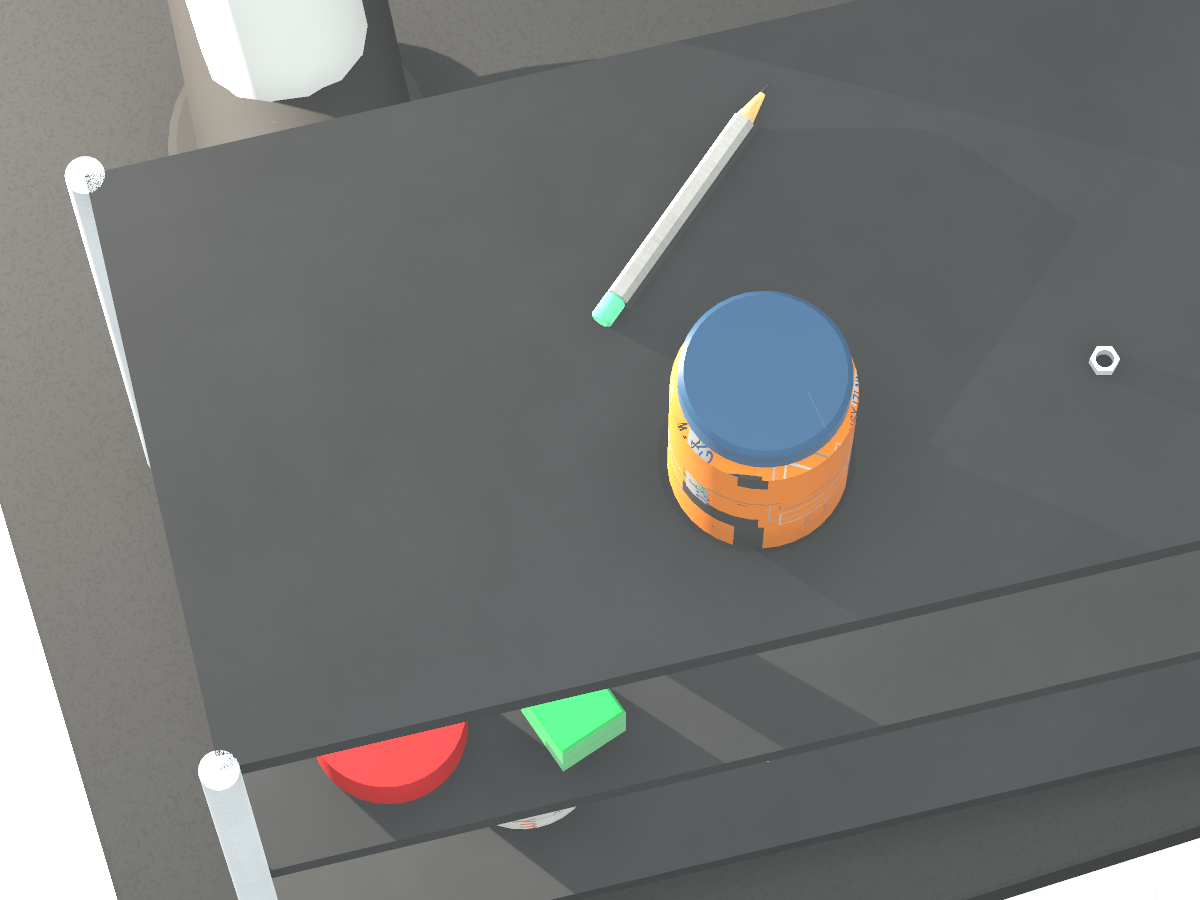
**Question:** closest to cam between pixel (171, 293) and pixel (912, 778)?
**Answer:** pixel (171, 293)

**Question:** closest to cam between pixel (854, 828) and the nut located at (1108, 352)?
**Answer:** nut located at (1108, 352)

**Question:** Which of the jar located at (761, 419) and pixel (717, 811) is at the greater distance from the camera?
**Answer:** pixel (717, 811)

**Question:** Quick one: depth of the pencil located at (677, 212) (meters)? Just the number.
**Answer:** 1.90

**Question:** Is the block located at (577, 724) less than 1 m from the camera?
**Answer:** no

